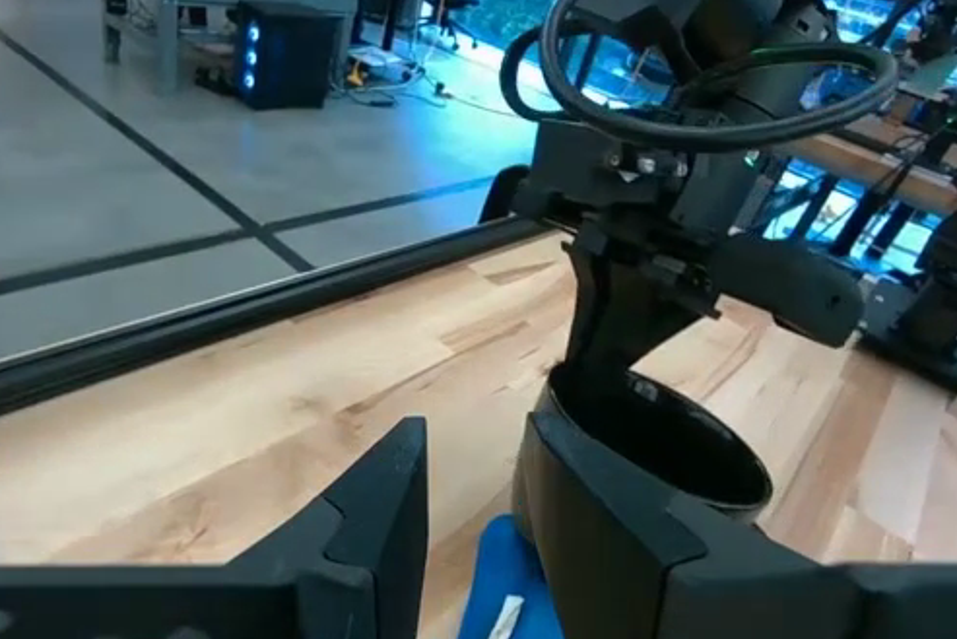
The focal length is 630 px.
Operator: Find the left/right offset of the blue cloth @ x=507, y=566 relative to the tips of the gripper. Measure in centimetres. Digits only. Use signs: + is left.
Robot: -3.6
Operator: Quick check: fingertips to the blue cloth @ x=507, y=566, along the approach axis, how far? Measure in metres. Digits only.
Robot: 0.165
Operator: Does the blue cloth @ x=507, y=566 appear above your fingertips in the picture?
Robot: no
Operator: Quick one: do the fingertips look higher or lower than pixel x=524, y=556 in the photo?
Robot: higher
